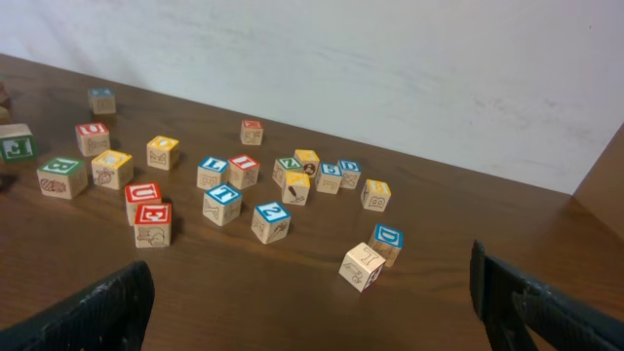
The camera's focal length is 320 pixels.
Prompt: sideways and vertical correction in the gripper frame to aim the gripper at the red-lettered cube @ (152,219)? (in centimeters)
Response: 14.5cm to the left, 8.7cm down

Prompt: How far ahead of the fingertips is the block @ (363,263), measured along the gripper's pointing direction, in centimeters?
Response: ~17.1cm

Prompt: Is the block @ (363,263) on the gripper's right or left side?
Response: Right

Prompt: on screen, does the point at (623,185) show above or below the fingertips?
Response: Above

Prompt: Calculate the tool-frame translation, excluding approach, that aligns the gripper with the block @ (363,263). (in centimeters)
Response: 5.1cm to the right, 13.5cm down

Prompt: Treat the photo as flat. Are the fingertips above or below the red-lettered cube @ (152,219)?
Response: Below

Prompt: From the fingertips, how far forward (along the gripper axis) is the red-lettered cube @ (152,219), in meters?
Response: ~0.173m

